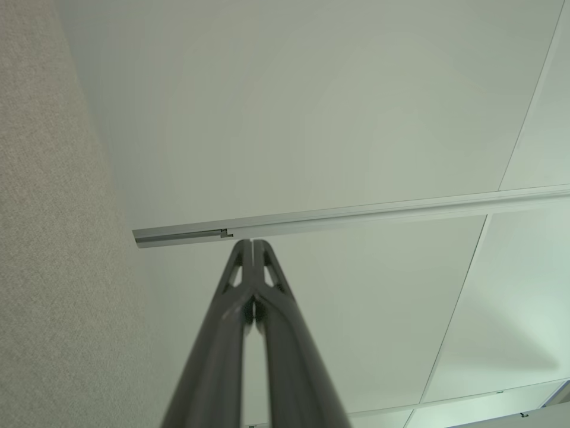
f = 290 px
Pixel column 6, row 409 lies at roughly sixteen centimetres from the camera.
Pixel column 130, row 130 is at a depth of sixty-two centimetres.
Between pixel column 545, row 148 and pixel column 15, row 315, the one that comes first in depth is pixel column 15, row 315.
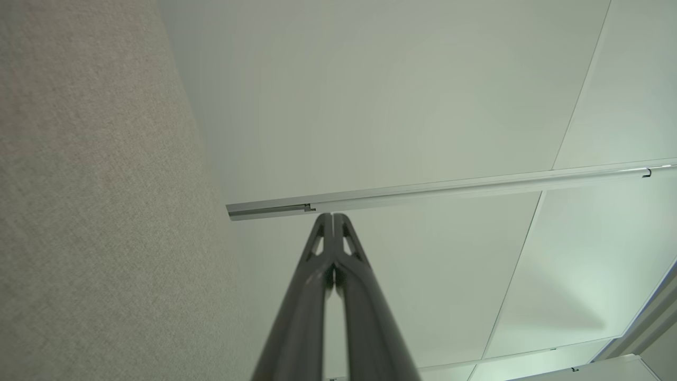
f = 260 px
Pixel column 415, row 238 lies at roughly ninety-one centimetres from the camera.
Pixel column 116, row 228 is at a depth of nineteen centimetres.
Between pixel column 254, row 225 and pixel column 258, row 93, the one that comes first in depth is pixel column 258, row 93.
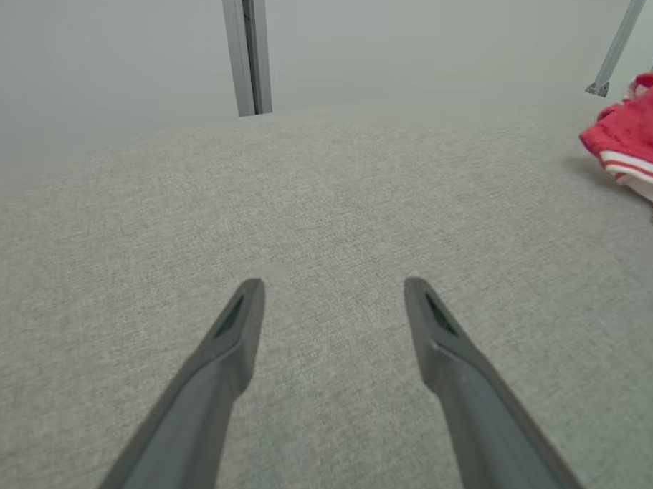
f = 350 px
Pixel column 45, row 29 lies at roughly forty-seven centimetres from the camera.
Pixel column 264, row 131 is at a depth of thirty-two centimetres.
Between pixel column 499, row 120 and pixel column 482, row 60, the one that comes first in depth is pixel column 499, row 120.
